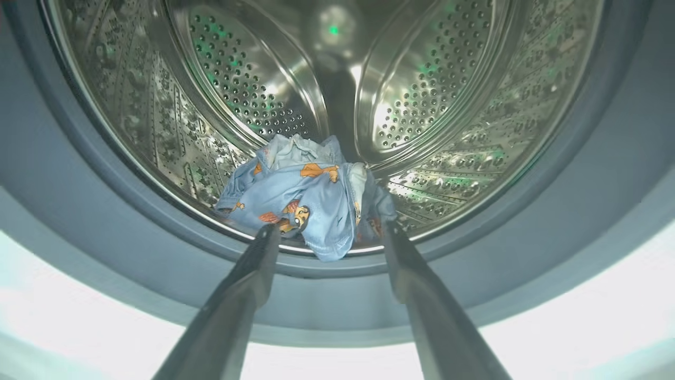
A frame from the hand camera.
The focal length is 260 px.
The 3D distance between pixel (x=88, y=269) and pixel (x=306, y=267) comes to 13 cm.
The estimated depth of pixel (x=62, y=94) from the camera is 15 cm.
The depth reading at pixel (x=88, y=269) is 13 cm.
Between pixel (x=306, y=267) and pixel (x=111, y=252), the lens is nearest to pixel (x=111, y=252).
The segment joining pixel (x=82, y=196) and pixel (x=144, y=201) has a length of 4 cm.
